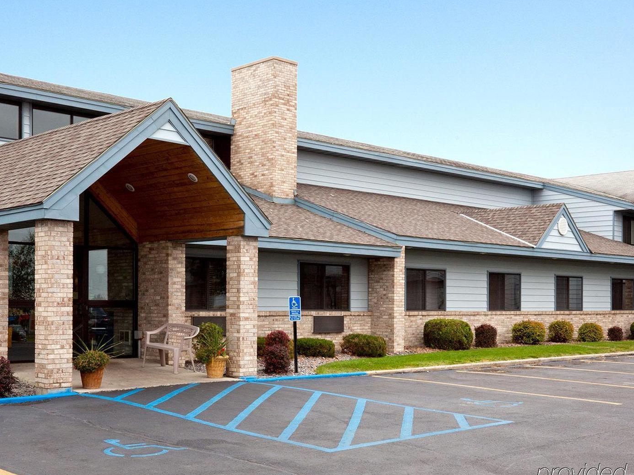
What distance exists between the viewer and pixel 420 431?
10.9 meters

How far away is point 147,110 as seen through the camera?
1427 cm

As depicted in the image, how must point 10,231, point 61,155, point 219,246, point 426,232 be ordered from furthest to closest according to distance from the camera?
1. point 426,232
2. point 219,246
3. point 10,231
4. point 61,155

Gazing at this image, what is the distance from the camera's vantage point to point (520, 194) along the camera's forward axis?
35.2 m

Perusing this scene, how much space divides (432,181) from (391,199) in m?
2.88

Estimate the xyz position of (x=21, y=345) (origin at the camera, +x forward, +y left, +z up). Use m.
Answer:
(17.32, 6.50, -2.38)

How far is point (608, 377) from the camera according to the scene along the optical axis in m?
18.2

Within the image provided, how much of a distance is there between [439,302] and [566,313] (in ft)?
23.5

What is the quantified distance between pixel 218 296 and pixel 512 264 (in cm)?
1238

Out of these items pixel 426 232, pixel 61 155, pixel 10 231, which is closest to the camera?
pixel 61 155

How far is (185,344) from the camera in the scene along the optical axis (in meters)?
17.8

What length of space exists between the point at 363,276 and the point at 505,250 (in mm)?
5318

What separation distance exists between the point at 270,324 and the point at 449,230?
7471 millimetres

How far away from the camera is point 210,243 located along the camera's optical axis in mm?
20067

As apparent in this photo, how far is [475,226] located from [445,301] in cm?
362

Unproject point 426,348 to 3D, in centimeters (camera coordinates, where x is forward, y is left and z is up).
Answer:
(2468, -343, -351)

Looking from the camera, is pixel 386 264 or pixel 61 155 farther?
pixel 386 264

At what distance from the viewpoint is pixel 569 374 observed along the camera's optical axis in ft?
62.5

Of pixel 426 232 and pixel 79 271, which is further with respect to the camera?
pixel 426 232

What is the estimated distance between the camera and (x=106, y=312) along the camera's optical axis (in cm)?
1917

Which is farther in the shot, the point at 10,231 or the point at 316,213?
the point at 316,213

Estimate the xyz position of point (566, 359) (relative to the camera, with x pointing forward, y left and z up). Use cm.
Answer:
(2319, -737, -362)

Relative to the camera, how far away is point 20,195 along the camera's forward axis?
13676 mm
